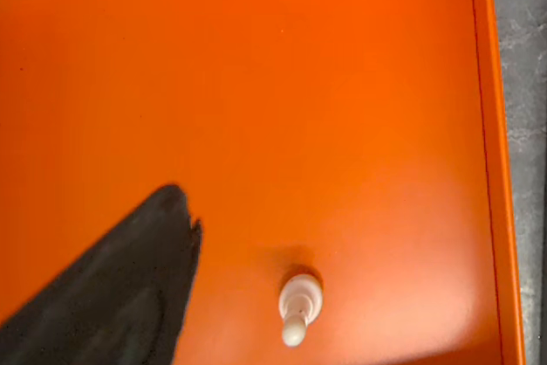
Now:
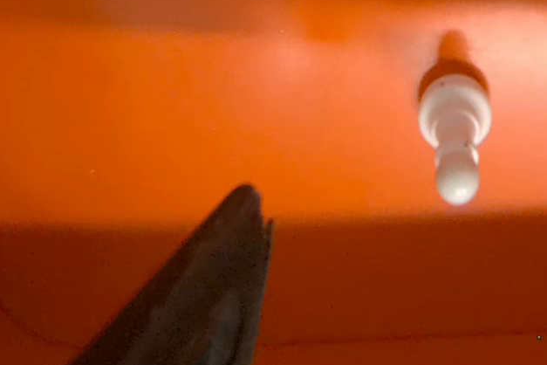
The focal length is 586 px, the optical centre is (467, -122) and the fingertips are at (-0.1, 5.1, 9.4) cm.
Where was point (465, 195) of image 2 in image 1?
[297, 339]
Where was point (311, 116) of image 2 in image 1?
[216, 310]
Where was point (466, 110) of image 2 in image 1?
[305, 294]
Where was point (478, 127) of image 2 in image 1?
[312, 304]
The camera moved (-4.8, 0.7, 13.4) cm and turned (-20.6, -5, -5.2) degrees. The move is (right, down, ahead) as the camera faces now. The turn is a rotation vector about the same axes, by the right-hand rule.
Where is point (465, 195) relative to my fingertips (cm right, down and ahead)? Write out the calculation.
Same point in image 1: (297, 339)
Lens distortion: small, but non-square pixels can throw off triangulation
Depth by eye ≈ 10.7 cm
Right of the camera ≈ 0.0 cm
Down from the camera ≈ 5.4 cm
From the fingertips = (right, down, depth) - fingertips = (0.0, 5.4, 10.7) - (-0.1, 5.1, 9.4) = (0.1, 0.3, 1.3) cm
Is that point where the fingertips would close? maybe
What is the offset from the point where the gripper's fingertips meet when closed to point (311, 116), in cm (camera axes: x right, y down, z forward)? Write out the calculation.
Same point in image 1: (216, 310)
Lens distortion: small, but non-square pixels can throw off triangulation
Depth by eye ≈ 12.8 cm
Right of the camera ≈ -3.4 cm
Down from the camera ≈ 4.9 cm
From the fingertips = (right, down, depth) - fingertips = (-3.4, 4.9, 12.8) - (-0.1, 5.1, 9.4) = (-3.3, -0.2, 3.4) cm
Is that point where the fingertips would close? no
